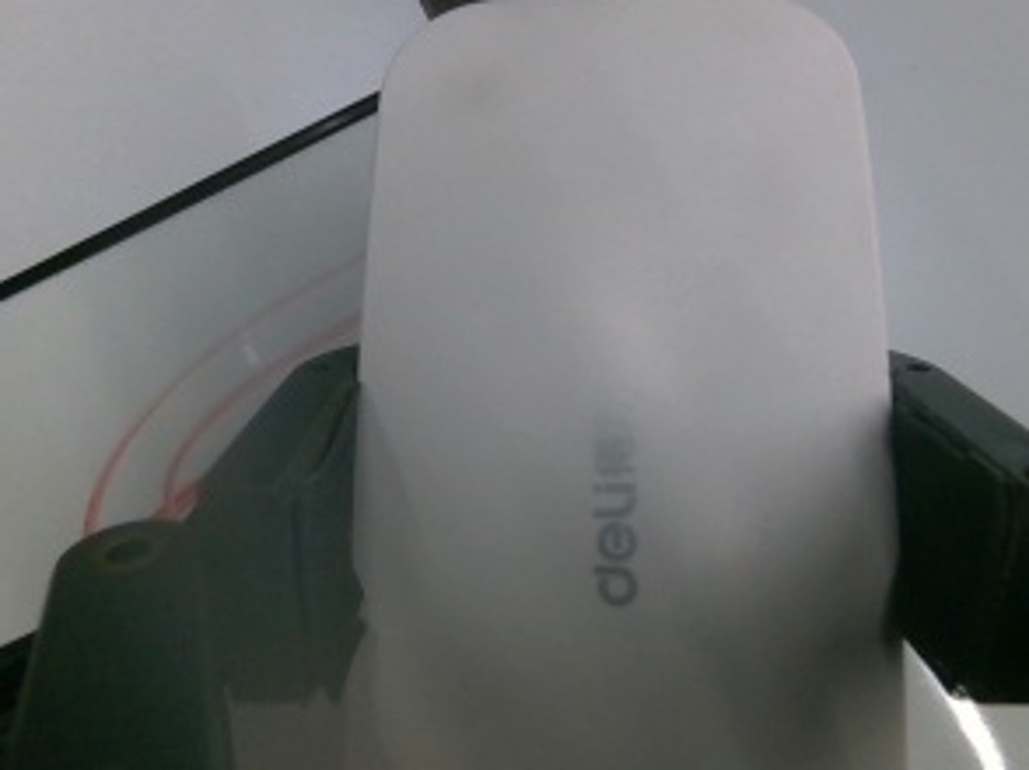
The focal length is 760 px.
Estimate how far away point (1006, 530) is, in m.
0.07
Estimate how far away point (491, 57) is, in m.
0.09
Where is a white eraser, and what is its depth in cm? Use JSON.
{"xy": [624, 533], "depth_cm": 8.0}
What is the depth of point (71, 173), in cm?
22.7
